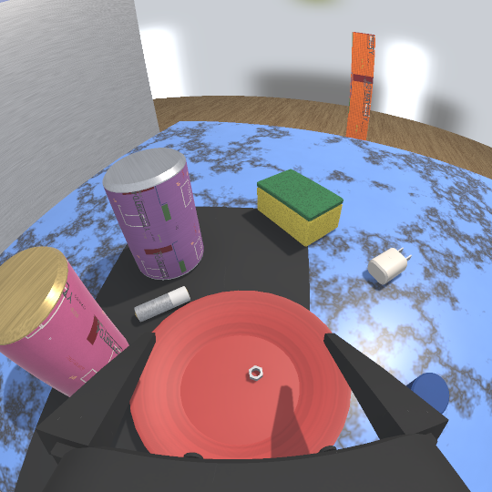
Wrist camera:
Input: How far must the arm move sideways so the gripper is aligned with the nut at 255,369? Roughly is fine. Use a full sentence.
Output: Relative to the jaws, the side-to-side position of the nut at 255,369 is 13 millimeters to the right.
Input: wrist cam says up or down from the gripper axis for the plate at 219,390? Use a full sentence.
Output: Judging by the wrist camera, the tool tip reaches alignment with the plate at 219,390 by moving down.
Input: How far does the hand need to go straight ahead to be even with the plug at 387,265? Roughly is fine. Use a full sentence.
Output: To be level with the plug at 387,265, the gripper must still advance 80 millimeters.
